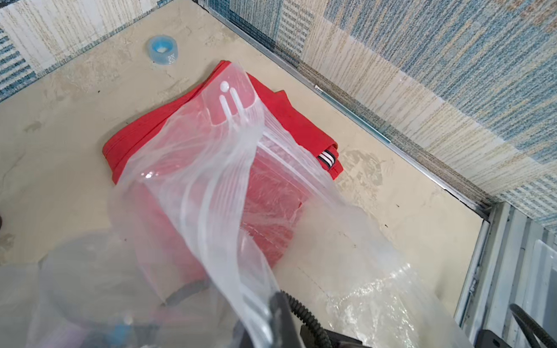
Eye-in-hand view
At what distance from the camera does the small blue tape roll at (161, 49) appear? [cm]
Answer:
50.6
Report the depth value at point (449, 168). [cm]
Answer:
54.1
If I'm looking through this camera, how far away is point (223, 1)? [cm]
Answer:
61.5
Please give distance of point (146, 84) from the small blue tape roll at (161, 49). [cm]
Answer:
7.7
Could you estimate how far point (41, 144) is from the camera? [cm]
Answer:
40.9
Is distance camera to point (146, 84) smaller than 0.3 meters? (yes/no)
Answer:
no
